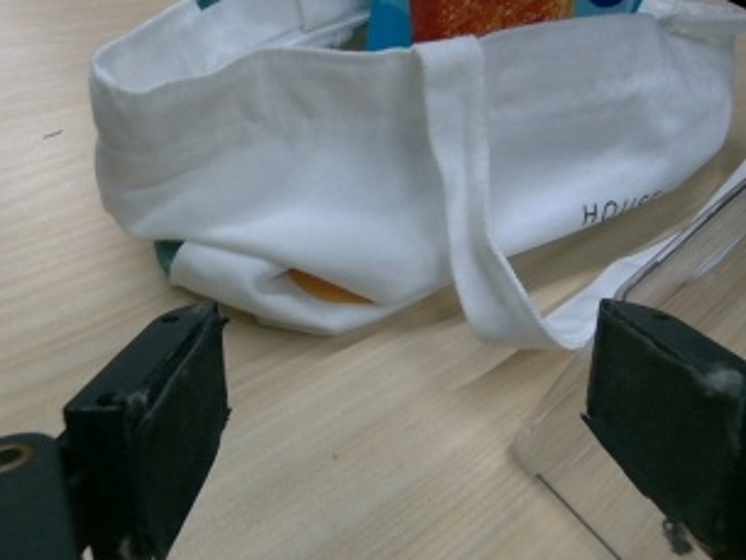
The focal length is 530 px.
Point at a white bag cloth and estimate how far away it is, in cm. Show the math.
Position in the image: (368, 172)
Edge pixels: (470, 37), (470, 324)
Span in the image = 324 - 37 = 287 px
True span ~ 9.7 cm
Distance from the camera = focal length * true span / span in the image = 530 * 9.7 / 287 = 17.9 cm
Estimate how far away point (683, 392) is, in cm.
7.4
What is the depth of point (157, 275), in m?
0.211
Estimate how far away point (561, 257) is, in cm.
24.7
